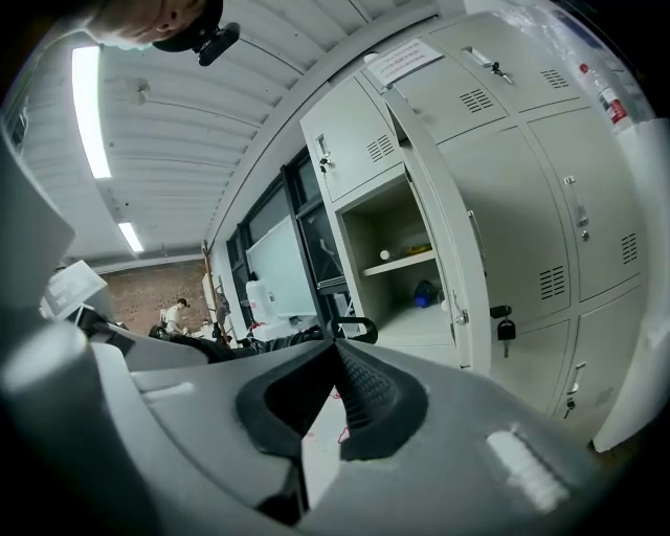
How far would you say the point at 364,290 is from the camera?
0.490m

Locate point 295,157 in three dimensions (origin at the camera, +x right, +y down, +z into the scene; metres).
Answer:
(-0.439, -1.175, 1.533)

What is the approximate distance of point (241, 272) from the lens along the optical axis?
9.157ft

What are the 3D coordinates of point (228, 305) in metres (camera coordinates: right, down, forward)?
(-0.862, 0.335, 1.118)

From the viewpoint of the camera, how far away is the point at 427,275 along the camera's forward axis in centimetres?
66.0

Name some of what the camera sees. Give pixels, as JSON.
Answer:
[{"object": "umbrella handle", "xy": [356, 327]}]

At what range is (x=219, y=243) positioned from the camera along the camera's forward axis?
2.969m

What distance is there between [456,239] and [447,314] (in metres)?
0.421

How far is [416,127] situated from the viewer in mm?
118

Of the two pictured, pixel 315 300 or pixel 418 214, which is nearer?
pixel 418 214

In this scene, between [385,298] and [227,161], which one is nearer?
[385,298]

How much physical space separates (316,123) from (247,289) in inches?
55.91

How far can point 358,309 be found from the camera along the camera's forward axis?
463 mm

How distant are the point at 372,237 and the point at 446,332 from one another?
1.510 feet

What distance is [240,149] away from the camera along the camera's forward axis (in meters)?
1.430

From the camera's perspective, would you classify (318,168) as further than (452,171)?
Yes

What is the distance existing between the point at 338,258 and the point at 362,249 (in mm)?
1080

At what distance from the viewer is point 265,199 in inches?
80.79
